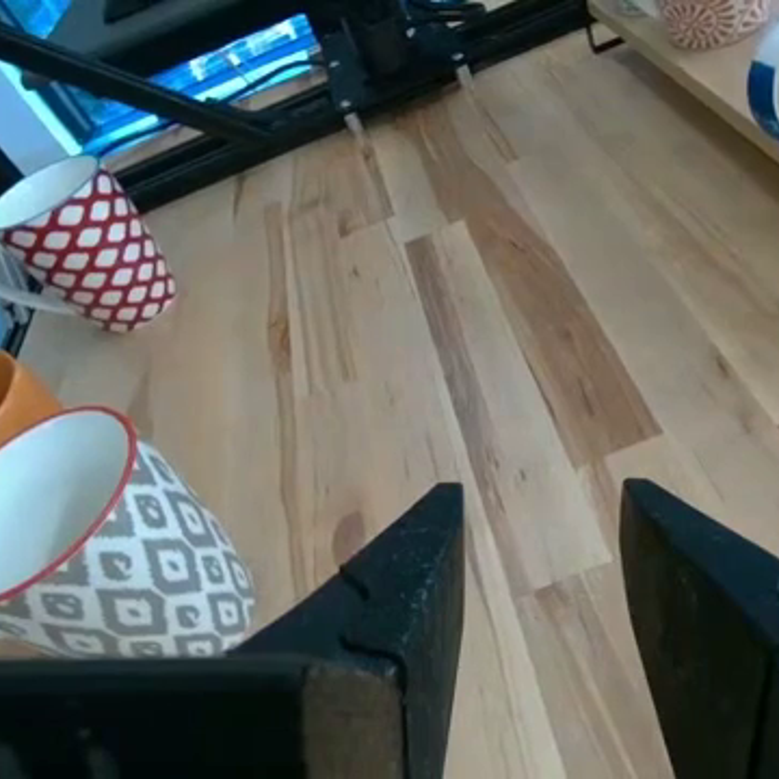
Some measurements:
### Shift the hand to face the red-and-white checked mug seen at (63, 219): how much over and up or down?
Left: 27.3 centimeters, then up: 0.2 centimeters

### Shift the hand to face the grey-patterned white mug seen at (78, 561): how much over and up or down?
Left: 14.3 centimeters, then down: 7.8 centimeters

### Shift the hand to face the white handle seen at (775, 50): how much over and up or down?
Right: 10.4 centimeters, then up: 8.4 centimeters

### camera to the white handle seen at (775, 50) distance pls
27.1 centimeters

